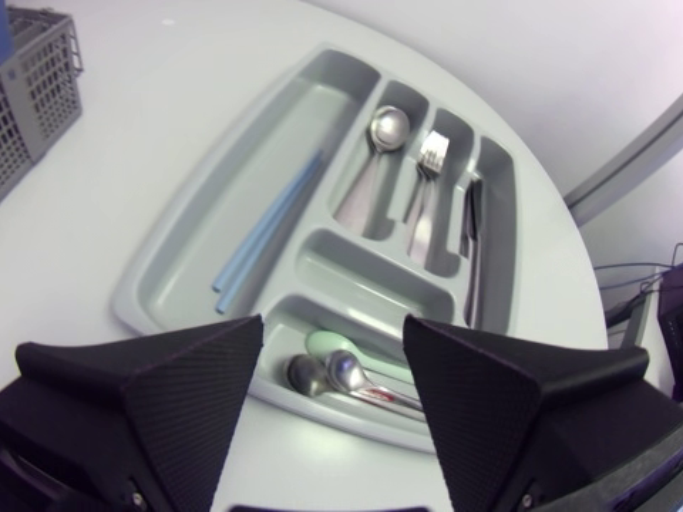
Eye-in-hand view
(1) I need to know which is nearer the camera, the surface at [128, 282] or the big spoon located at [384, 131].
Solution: Should be the surface at [128, 282].
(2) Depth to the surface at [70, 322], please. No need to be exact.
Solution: Roughly 0.17 m from the viewpoint.
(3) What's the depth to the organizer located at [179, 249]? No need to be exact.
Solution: I'd estimate 0.21 m.
